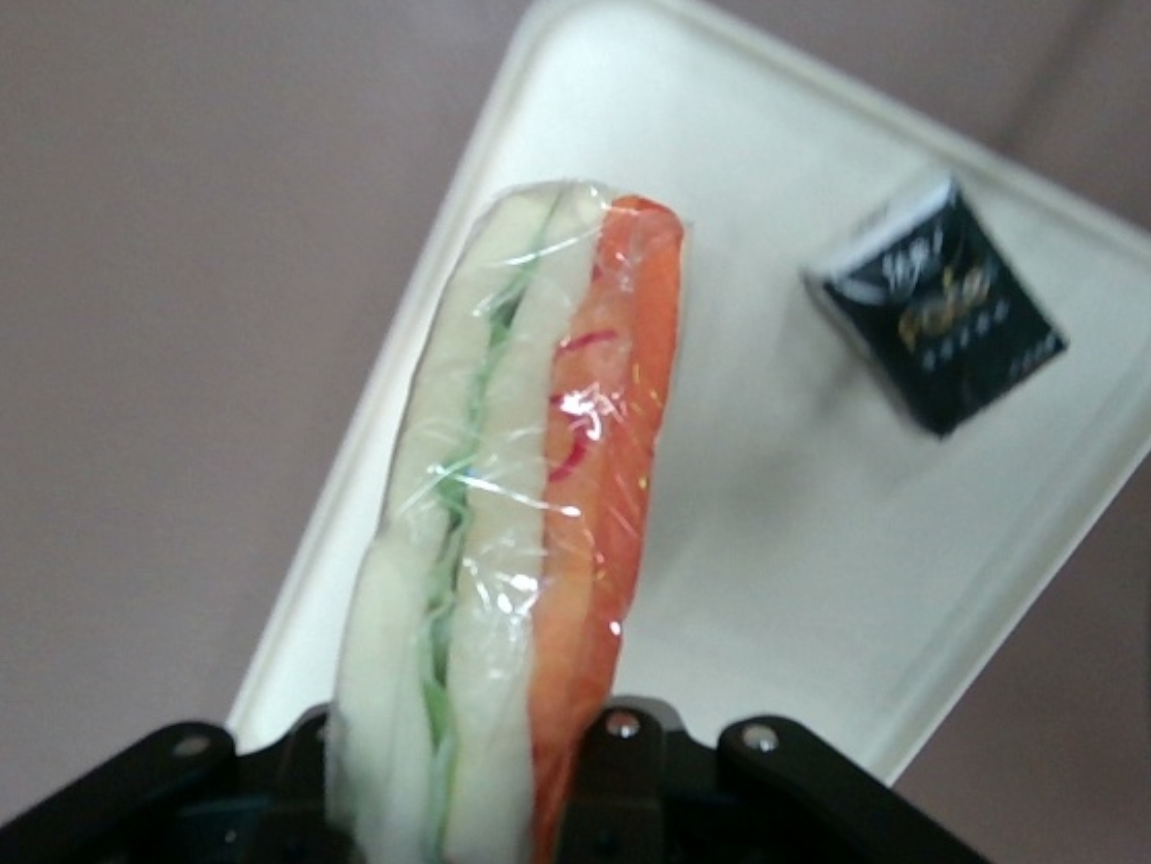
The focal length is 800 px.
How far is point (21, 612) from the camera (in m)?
0.35
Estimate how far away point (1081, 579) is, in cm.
30.8
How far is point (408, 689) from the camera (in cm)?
11.2
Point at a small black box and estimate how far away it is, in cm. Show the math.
Position in the image: (937, 302)
Edge pixels: (871, 219), (995, 400)
Apparent size = √((995 − 871)² + (400 − 219)²) = 219 px
Actual size ≈ 7.4 cm
Distance = focal length × actual size / apparent size = 800 × 7.4 / 219 = 27.0 cm
